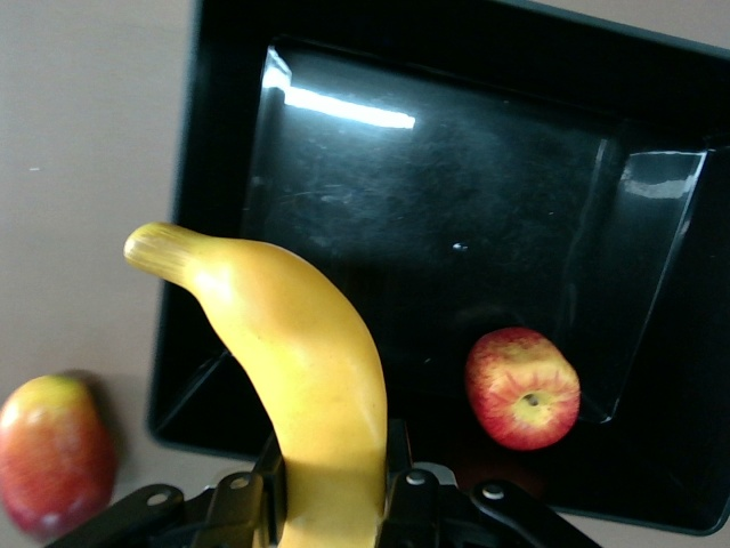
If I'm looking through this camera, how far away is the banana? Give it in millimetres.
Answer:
123mm
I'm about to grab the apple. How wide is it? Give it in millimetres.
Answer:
69mm
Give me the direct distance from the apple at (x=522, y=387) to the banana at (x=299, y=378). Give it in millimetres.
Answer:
198mm
